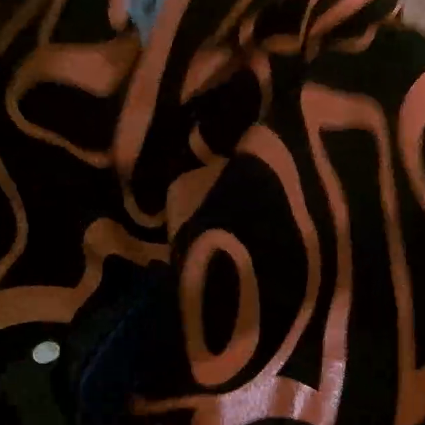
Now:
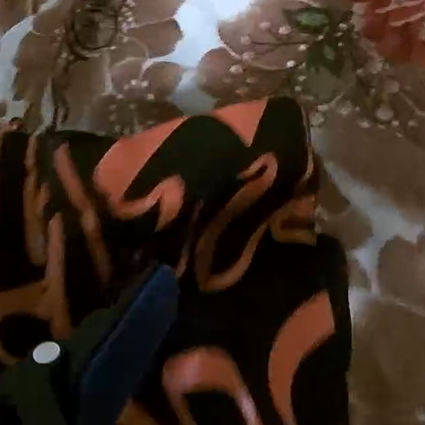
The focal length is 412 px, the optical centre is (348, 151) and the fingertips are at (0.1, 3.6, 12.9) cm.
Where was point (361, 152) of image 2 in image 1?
[424, 24]
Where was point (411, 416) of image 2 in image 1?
out of view
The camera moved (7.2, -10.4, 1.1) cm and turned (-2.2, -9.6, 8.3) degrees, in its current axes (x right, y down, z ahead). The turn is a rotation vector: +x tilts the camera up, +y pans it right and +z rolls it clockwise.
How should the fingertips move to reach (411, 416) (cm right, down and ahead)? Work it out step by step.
In image 1: out of view, so can't triangulate
Depth by eye ~ 17.8 cm
Right of the camera ~ 3.3 cm
Down from the camera ~ 13.6 cm
From the fingertips = (right, down, depth) - fingertips = (3.3, 13.6, 17.8) - (0.1, 3.6, 12.9) = (3.2, 10.0, 4.9) cm
Between the fingers? no
